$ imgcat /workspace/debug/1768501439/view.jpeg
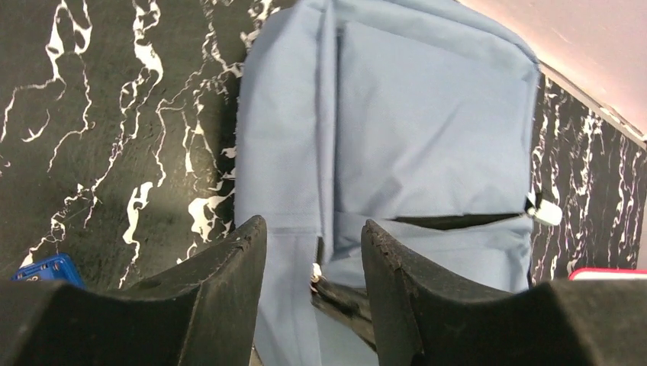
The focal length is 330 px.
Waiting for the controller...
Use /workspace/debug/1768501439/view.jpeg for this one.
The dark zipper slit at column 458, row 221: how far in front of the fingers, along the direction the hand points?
2.9 in
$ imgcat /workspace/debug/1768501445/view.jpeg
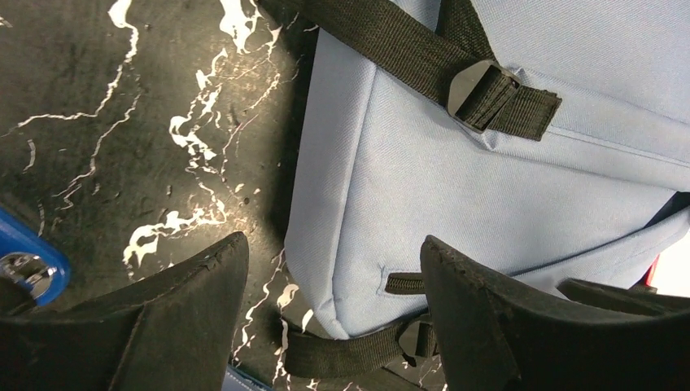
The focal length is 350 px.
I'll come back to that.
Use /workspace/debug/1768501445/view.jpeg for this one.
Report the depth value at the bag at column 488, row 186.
8.5 in
